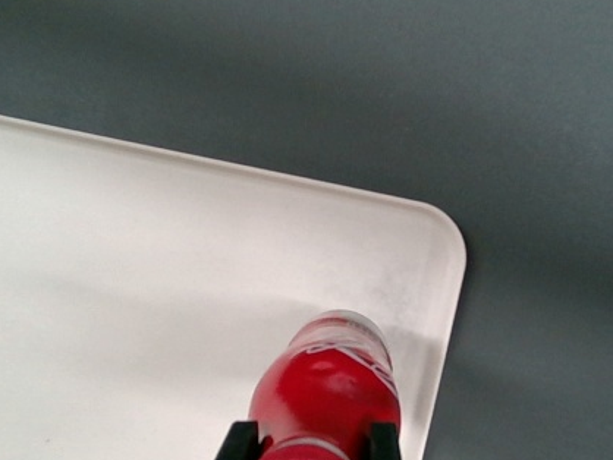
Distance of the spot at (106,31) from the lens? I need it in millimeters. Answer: About 382 mm
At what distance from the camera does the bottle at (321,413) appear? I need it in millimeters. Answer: About 146 mm
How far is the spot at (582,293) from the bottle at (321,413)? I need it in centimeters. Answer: About 25.7 cm
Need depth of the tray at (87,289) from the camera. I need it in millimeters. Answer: About 378 mm
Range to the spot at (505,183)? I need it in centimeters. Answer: About 34.8 cm
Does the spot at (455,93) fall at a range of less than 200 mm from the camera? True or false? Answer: False
